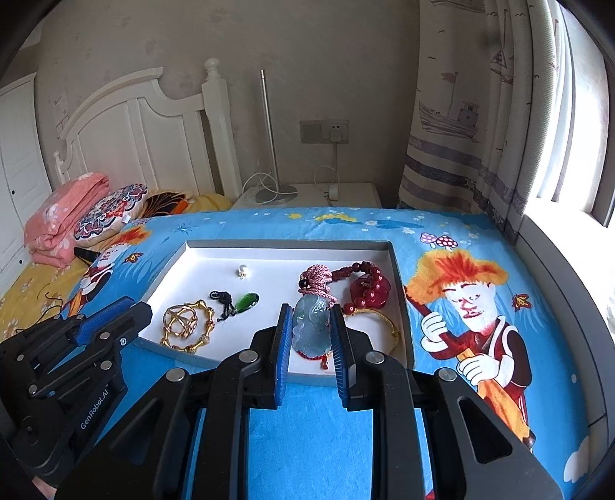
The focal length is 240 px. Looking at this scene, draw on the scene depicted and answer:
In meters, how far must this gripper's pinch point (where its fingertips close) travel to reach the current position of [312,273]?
0.028

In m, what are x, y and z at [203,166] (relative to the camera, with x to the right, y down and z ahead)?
(-0.445, -0.370, 0.879)

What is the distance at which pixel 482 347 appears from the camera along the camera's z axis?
0.186 meters

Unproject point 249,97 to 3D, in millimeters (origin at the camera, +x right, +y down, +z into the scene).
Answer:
(-222, -587, 731)

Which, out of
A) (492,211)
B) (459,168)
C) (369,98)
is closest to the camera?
(492,211)

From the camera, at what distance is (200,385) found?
64 millimetres

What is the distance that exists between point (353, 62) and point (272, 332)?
2.916ft

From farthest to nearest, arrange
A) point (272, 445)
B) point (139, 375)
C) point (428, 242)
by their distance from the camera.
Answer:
1. point (428, 242)
2. point (139, 375)
3. point (272, 445)

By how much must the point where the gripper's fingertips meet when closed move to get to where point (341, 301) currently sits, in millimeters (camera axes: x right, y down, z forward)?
(34, 15, 124)

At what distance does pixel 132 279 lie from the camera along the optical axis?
309mm

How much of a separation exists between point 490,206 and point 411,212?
0.607 ft

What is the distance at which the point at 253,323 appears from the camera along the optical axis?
0.785 ft

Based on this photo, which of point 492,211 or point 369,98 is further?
point 369,98

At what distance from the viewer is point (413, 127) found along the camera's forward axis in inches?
21.63

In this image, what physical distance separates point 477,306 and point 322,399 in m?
0.206

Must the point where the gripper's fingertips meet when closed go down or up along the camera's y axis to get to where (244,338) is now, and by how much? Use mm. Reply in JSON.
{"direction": "down", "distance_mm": 49}

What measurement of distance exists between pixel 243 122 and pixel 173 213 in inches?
17.49

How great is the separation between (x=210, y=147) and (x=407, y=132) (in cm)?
77.4

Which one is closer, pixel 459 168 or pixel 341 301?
pixel 341 301

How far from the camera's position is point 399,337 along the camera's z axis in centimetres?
20.2

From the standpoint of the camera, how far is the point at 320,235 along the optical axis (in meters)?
0.361

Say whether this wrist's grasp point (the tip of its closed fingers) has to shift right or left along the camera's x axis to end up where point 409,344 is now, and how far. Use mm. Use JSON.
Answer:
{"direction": "right", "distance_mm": 83}

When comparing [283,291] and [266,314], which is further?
[283,291]

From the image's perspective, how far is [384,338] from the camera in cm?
21.1

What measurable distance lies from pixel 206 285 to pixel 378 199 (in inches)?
26.10

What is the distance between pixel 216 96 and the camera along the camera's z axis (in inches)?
26.37

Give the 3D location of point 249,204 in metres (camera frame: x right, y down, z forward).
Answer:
(-0.213, -0.178, 0.819)
